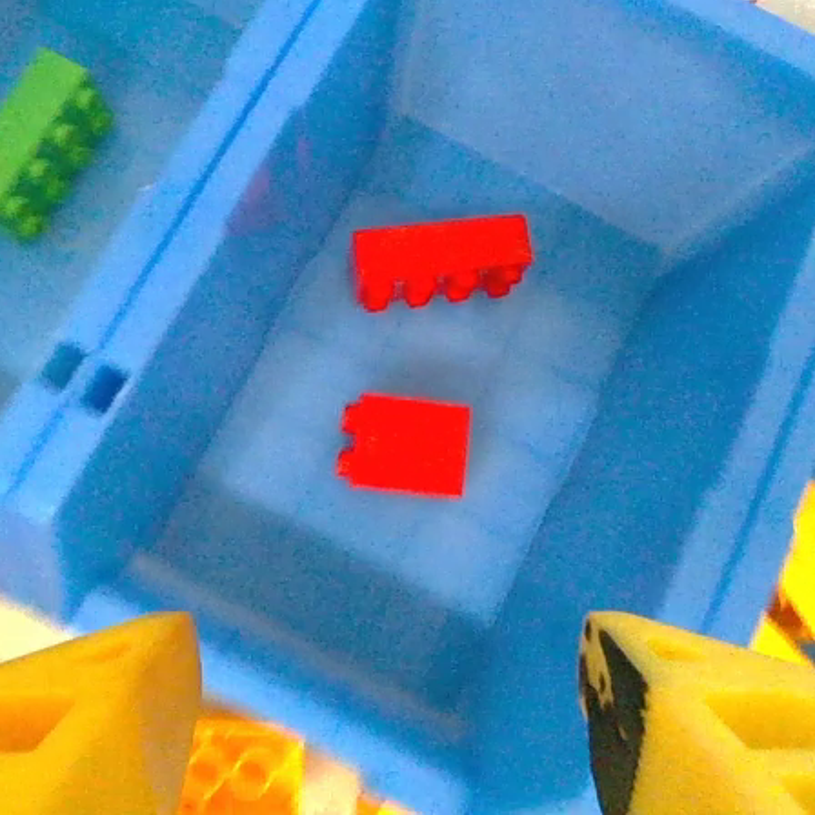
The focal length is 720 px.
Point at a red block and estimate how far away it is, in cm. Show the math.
Location: (408, 446)
Edge pixels: (352, 439), (466, 452)
Span in the image = sqrt((466 - 352)^2 + (452 - 439)^2) = 115 px
Actual span: about 3.9 cm
Depth = focal length * actual span / span in the image = 720 * 3.9 / 115 = 24.4 cm
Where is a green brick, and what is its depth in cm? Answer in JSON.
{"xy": [35, 142], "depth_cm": 24.8}
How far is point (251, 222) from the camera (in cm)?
18.9
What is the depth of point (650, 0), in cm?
19.6
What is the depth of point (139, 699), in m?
0.073
